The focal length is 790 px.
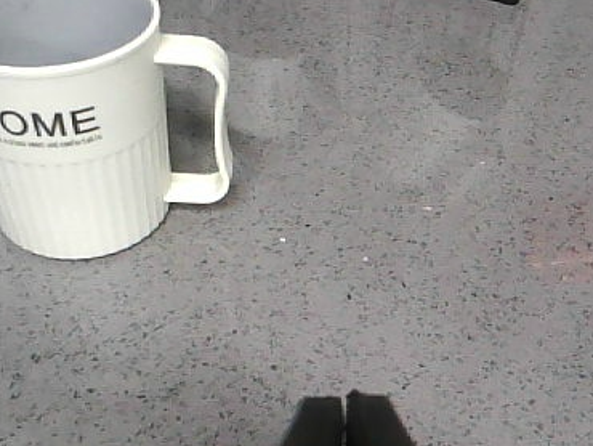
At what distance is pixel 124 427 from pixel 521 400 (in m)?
0.150

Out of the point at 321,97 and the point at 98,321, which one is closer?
the point at 98,321

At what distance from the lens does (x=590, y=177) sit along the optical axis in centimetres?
40.3

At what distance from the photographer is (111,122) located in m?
0.305

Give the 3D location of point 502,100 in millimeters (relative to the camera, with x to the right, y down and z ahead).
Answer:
(118, -70, 450)

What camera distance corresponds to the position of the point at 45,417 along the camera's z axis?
0.950ft

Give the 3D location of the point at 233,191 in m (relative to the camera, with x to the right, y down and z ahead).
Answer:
(-0.030, -0.015, 0.382)

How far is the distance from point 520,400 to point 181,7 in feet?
1.065

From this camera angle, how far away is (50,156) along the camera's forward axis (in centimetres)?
30.4

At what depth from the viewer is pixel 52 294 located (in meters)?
0.332

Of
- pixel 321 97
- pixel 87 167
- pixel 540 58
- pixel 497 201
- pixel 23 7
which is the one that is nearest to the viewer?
pixel 87 167

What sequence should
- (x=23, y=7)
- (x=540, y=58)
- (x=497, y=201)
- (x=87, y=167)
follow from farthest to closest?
1. (x=540, y=58)
2. (x=497, y=201)
3. (x=23, y=7)
4. (x=87, y=167)

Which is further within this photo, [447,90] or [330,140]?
[447,90]

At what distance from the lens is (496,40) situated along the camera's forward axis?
0.497 meters

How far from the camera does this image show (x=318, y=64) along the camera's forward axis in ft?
1.530

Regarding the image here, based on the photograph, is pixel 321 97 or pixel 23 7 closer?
pixel 23 7

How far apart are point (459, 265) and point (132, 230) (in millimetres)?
145

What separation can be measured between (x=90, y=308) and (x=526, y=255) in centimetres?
19.4

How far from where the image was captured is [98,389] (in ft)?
0.980

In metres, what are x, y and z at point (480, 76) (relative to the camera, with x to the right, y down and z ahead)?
(0.109, -0.087, 0.467)

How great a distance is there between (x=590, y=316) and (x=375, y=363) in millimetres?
99

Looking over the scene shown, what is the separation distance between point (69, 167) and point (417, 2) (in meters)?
0.300

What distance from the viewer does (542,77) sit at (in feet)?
1.537
